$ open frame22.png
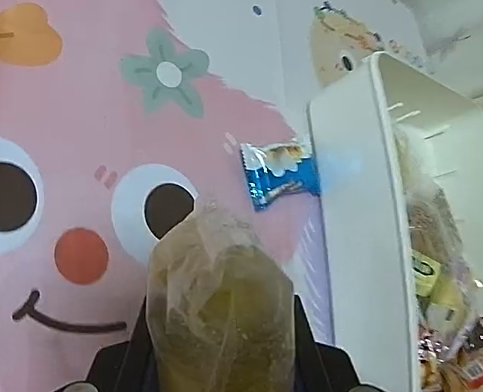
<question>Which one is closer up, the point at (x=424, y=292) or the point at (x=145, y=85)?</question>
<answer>The point at (x=145, y=85)</answer>
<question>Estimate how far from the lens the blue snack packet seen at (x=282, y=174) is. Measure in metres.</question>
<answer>0.35 metres</answer>
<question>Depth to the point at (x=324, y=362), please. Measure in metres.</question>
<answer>0.09 metres</answer>
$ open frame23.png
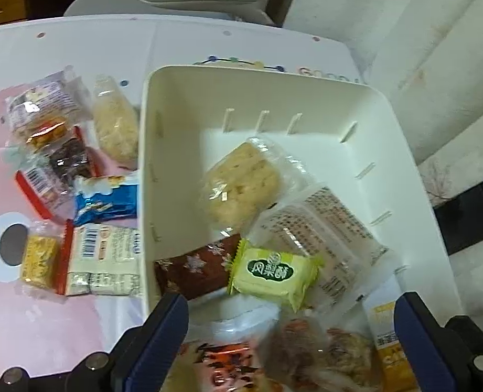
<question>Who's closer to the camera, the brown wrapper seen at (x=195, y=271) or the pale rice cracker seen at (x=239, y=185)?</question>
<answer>The brown wrapper</answer>
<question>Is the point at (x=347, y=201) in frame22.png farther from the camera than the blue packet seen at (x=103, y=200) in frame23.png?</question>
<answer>Yep</answer>
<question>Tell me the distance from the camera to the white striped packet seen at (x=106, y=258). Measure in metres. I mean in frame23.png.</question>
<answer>0.26 metres</answer>
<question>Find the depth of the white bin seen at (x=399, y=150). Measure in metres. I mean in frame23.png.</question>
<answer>0.30 metres</answer>
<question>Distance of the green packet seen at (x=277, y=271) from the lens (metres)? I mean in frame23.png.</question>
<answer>0.25 metres</answer>
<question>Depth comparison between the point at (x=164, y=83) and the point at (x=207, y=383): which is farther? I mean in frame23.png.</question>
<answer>The point at (x=164, y=83)</answer>
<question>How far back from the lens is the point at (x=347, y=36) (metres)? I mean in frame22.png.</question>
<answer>0.51 metres</answer>
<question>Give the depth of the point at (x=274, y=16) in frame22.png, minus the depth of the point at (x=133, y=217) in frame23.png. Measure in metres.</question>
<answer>0.14 metres</answer>
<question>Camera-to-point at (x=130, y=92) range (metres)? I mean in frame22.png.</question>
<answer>0.31 metres</answer>
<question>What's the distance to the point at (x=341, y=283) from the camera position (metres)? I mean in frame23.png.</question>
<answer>0.25 metres</answer>
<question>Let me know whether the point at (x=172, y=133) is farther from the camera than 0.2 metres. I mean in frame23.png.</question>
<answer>Yep</answer>
